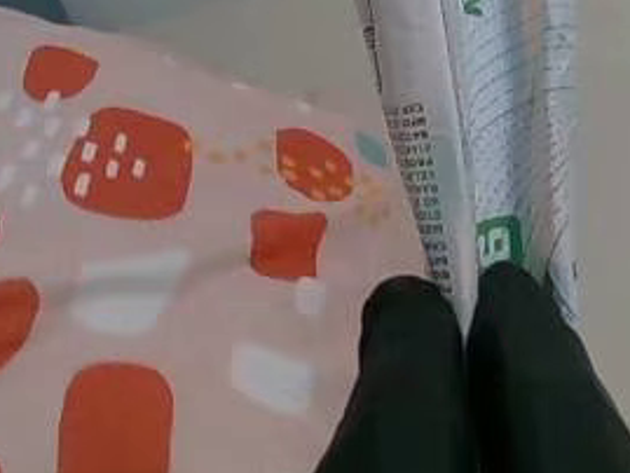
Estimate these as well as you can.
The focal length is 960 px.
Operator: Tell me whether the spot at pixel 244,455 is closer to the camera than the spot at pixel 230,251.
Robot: Yes.
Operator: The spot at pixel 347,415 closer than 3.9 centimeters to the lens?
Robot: No.
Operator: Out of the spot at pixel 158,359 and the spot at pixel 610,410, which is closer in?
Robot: spot at pixel 610,410
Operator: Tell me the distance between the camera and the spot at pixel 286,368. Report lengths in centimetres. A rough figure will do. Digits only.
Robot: 47
